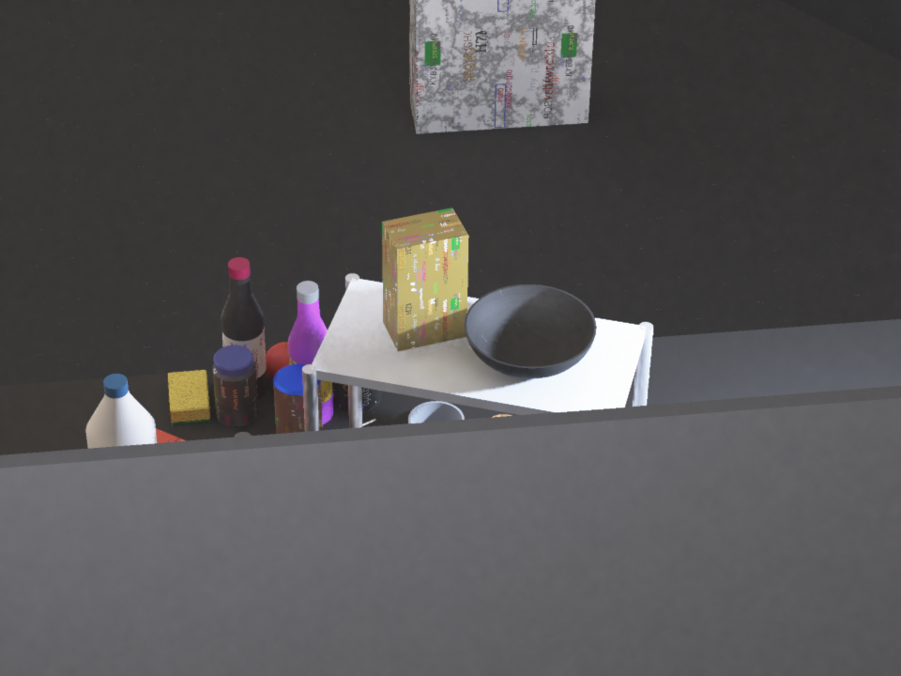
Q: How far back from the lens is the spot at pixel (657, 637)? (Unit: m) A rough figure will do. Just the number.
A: 2.6
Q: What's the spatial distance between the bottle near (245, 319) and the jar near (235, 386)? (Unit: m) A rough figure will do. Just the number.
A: 0.1
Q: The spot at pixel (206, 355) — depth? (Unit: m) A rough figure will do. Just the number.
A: 4.4
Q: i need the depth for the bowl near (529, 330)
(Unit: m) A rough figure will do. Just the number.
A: 2.9
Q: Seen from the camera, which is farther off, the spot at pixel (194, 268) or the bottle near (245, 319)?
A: spot at pixel (194, 268)
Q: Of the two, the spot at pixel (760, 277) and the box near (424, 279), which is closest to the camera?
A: box near (424, 279)
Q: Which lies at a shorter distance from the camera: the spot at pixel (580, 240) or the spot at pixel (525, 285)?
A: spot at pixel (525, 285)
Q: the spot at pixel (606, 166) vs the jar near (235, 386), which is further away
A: spot at pixel (606, 166)
